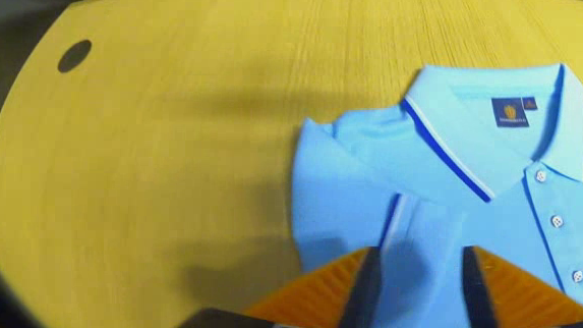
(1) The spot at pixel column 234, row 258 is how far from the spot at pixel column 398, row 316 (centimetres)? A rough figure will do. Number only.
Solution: 10
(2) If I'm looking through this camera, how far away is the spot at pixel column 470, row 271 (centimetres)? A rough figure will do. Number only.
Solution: 12
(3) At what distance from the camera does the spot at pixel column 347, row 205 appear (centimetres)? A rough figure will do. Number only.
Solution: 19
